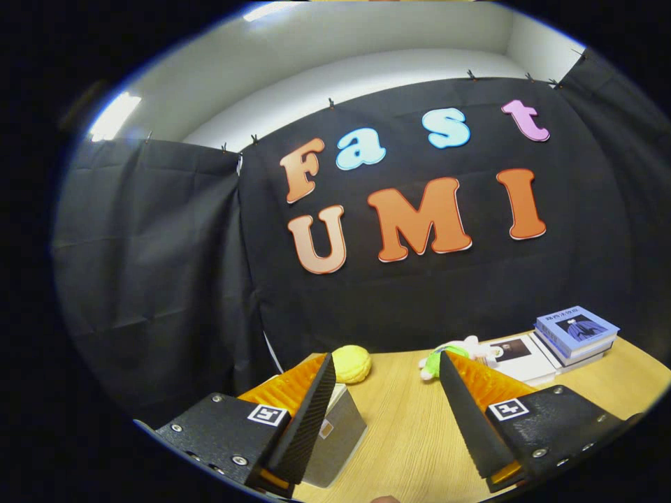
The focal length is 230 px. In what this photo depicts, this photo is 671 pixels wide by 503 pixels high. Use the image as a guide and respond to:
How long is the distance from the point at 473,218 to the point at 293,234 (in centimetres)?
76.4

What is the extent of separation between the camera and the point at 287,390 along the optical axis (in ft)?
0.33

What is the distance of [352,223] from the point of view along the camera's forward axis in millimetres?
916

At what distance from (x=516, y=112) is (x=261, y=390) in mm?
1255

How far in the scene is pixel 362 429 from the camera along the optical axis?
0.33 metres

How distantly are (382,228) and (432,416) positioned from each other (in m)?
0.73

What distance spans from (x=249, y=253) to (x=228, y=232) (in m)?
0.17

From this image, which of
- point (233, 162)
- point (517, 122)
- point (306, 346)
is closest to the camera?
point (517, 122)

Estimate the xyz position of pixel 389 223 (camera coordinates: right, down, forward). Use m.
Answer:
(0.202, -0.122, 0.845)

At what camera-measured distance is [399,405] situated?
16.19 inches

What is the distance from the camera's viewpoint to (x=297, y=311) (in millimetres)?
1041

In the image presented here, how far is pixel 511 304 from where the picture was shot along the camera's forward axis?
2.059 feet

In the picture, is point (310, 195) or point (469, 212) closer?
point (469, 212)

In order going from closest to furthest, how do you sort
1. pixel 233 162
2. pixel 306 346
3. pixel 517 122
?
pixel 517 122, pixel 306 346, pixel 233 162

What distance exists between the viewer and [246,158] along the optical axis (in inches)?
49.48

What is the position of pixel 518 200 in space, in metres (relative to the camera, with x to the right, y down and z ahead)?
(0.651, -0.228, 0.619)

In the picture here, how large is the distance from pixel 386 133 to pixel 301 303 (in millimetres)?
957

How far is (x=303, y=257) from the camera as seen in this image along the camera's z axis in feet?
3.35

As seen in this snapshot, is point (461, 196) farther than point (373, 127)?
No

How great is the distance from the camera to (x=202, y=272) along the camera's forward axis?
0.89 metres

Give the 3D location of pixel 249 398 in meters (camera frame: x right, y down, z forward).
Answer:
(-0.050, 0.082, 0.087)

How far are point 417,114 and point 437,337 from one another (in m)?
1.10

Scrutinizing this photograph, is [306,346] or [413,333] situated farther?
[306,346]
